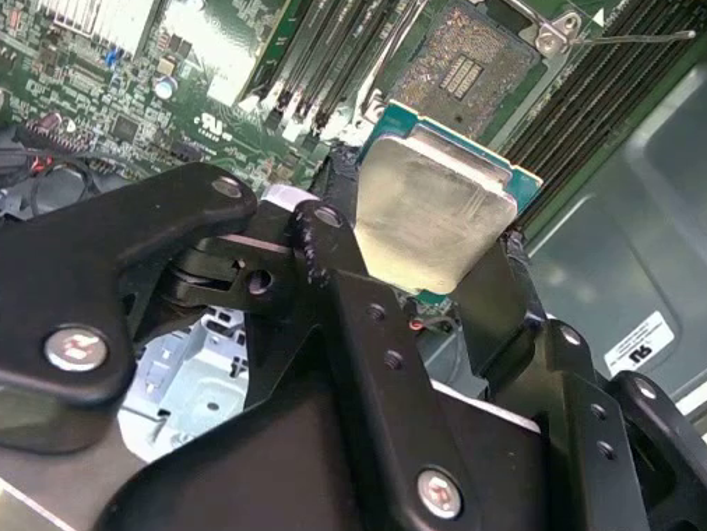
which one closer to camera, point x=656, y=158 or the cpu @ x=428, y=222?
The cpu @ x=428, y=222.

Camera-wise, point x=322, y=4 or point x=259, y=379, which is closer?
Point x=259, y=379.

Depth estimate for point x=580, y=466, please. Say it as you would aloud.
Three inches.

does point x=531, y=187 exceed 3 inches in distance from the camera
Yes.

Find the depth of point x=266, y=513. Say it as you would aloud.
Two inches.

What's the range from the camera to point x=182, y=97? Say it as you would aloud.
Eleven inches.

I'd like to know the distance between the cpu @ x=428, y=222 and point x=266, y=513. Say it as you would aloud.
Four inches.

